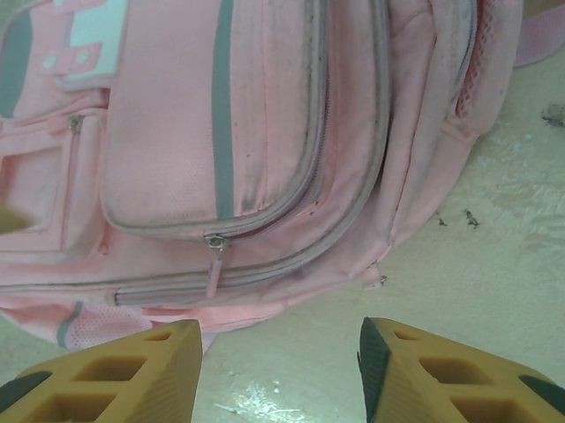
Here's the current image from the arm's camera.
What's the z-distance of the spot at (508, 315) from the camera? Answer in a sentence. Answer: The range from the camera to the spot at (508, 315) is 19.3 centimetres.
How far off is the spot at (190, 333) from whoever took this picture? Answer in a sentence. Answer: Measured from the camera, the spot at (190, 333) is 8.3 centimetres away.
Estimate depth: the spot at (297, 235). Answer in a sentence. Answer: The spot at (297, 235) has a depth from the camera of 18.5 centimetres.
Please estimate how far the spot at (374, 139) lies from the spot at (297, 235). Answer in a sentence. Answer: Measured in 3D, the distance from the spot at (374, 139) to the spot at (297, 235) is 6.3 centimetres.
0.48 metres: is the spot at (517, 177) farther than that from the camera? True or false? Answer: False.
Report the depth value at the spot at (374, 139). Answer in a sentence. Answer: The depth of the spot at (374, 139) is 17.6 centimetres.
